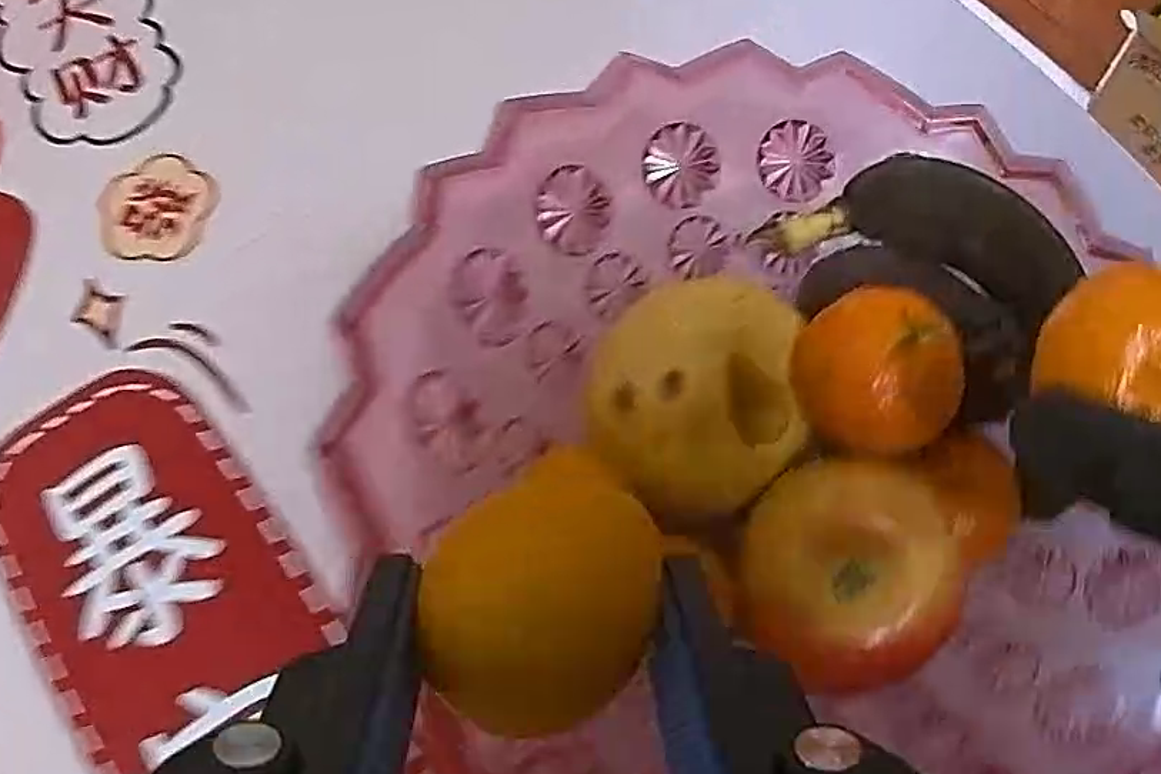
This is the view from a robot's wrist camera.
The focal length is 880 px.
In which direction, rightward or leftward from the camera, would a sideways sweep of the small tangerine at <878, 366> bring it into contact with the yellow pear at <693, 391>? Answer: Leftward.
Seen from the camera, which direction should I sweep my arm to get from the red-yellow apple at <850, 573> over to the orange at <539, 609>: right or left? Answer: Left.
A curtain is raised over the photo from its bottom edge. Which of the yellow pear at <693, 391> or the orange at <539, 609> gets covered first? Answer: The orange.
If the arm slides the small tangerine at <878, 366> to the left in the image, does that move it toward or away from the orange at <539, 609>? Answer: Toward.
